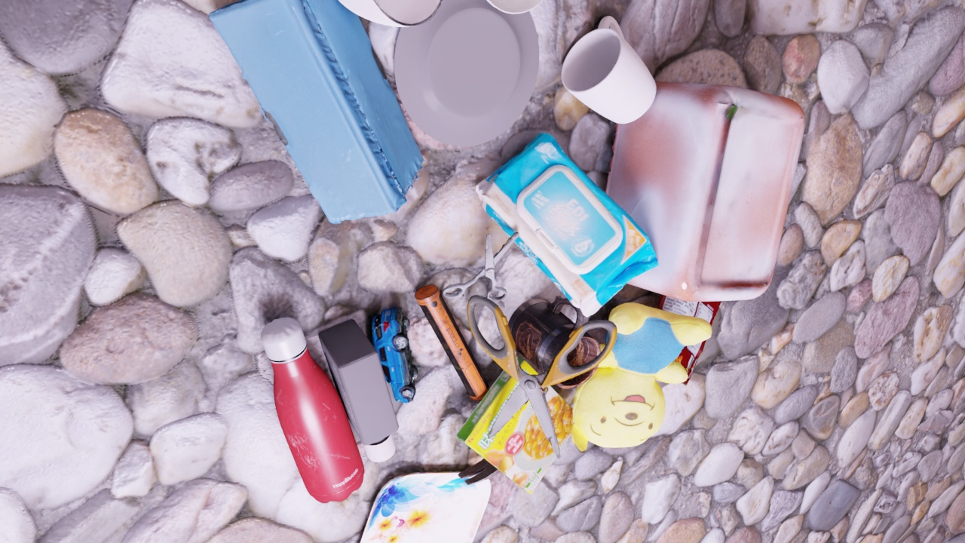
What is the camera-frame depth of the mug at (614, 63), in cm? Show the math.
Opposite edges: (578, 39), (643, 114)
Physical size parallel to the image plane ≈ 11.5 cm
Size in the image = √((643 - 578)² + (114 - 39)²) = 99 px
Focal length ≈ 690 px
Distance from the camera = focal length · physical size / size in the image = 690 · 11.5 / 99 = 80.2 cm
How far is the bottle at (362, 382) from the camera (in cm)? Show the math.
Opposite edges: (337, 324), (390, 457)
Physical size parallel to the image plane ≈ 16.8 cm
Size in the image = √((390 - 337)² + (457 - 324)²) = 143 px
Distance from the camera = focal length · physical size / size in the image = 690 · 16.8 / 143 = 81.1 cm
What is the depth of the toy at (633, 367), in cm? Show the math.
Opposite edges: (647, 306), (583, 451)
Physical size parallel to the image plane ≈ 21.4 cm
Size in the image = √((647 - 583)² + (451 - 306)²) = 158 px
Distance from the camera = focal length · physical size / size in the image = 690 · 21.4 / 158 = 93.5 cm
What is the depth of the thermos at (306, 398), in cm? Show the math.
Opposite edges: (276, 318), (344, 500)
Physical size parallel to the image plane ≈ 22.0 cm
Size in the image = √((344 - 276)² + (500 - 318)²) = 194 px
Distance from the camera = focal length · physical size / size in the image = 690 · 22.0 / 194 = 78.2 cm
